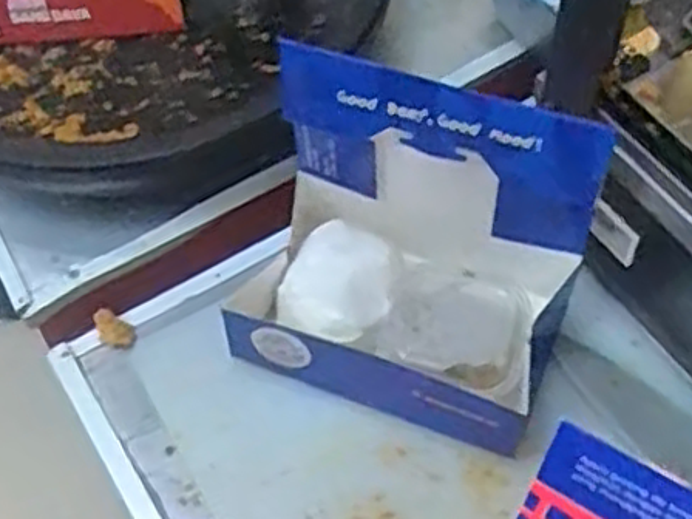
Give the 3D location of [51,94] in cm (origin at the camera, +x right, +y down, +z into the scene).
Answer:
(-19.5, -10.9, 64.1)

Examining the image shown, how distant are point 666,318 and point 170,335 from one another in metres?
0.294

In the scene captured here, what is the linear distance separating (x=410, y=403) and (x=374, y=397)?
0.020m

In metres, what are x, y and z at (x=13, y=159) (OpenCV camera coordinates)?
(-0.208, -0.062, 0.602)

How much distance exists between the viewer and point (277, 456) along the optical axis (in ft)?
1.779

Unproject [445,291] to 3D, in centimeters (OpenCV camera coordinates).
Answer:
(5.7, 1.8, 55.5)

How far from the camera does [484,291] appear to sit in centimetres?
54.7

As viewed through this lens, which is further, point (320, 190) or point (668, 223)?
point (320, 190)

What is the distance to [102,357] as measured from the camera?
58.8cm

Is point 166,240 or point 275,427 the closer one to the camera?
point 275,427

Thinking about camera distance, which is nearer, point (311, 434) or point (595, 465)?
point (595, 465)

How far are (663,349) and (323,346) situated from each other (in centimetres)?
19.8

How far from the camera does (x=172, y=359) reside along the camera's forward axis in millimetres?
584

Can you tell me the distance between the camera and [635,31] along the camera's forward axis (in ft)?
1.789

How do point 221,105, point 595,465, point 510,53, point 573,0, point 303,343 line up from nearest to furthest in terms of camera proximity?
1. point 595,465
2. point 573,0
3. point 303,343
4. point 221,105
5. point 510,53

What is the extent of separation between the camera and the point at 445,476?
1.748 feet

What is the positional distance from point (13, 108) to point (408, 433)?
1.098 feet

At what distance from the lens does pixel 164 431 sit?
55.7 cm

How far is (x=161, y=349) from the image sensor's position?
1.933 feet

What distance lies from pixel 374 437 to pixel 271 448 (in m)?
0.059

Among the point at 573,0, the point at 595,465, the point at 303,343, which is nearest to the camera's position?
the point at 595,465

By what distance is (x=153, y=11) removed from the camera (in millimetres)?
651

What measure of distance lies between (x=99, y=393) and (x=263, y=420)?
103mm
